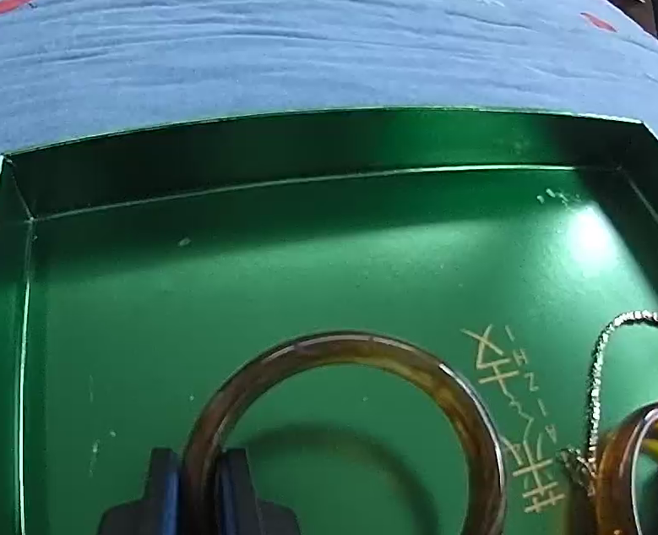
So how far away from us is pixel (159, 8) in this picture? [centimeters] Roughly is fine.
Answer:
31 centimeters, roughly.
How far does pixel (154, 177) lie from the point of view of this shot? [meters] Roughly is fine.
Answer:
The camera is 0.18 meters from pixel (154, 177).
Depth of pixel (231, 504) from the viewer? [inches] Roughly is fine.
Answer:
Roughly 4 inches from the viewpoint.
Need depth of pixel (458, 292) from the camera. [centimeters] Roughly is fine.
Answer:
It's roughly 18 centimeters from the lens.
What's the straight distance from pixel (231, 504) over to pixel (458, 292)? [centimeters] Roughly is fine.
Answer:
It's about 11 centimeters.
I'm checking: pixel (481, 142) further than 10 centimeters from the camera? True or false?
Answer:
true
